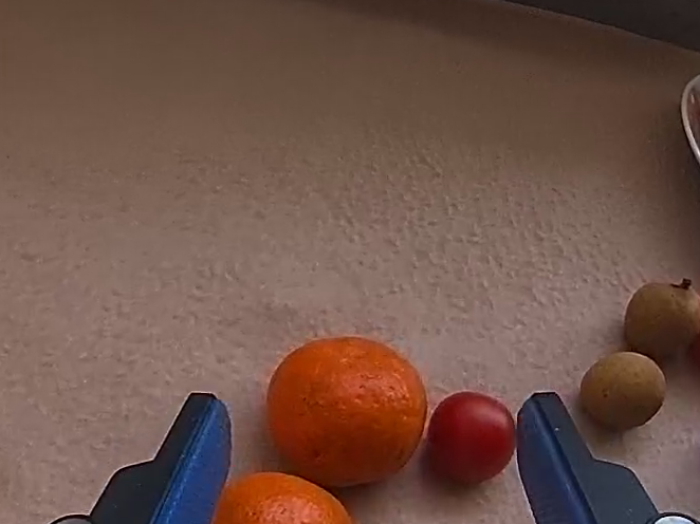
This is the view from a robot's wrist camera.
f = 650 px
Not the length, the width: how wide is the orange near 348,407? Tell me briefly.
Edge to edge, the orange near 348,407 spans 3.9 centimetres.

